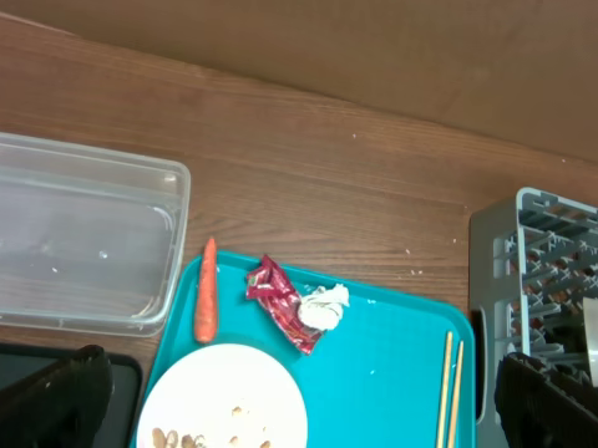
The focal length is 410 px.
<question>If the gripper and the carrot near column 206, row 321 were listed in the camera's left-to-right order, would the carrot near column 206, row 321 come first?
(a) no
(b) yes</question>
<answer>(b)</answer>
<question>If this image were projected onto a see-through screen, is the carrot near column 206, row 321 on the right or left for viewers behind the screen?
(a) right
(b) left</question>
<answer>(a)</answer>
